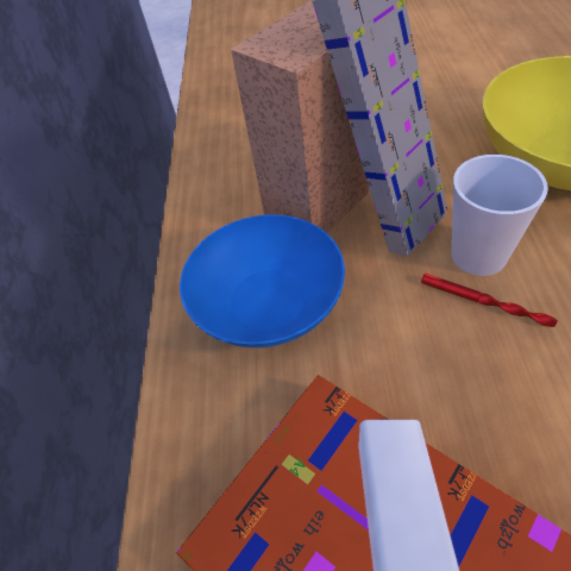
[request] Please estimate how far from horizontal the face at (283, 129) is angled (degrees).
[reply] 90
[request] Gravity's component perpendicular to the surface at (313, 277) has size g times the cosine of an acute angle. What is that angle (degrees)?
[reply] 34
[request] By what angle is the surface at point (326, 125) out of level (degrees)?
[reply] 90
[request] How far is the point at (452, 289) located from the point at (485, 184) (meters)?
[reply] 0.10
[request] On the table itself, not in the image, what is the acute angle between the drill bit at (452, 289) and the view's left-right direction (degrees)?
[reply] 30
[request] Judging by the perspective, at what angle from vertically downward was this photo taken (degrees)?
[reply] 39
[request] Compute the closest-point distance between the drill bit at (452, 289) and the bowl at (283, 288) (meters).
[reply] 0.07
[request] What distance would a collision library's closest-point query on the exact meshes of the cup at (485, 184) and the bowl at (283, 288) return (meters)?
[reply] 0.10
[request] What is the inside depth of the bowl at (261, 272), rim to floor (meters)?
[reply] 0.04
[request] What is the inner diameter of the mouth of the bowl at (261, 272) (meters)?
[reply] 0.13
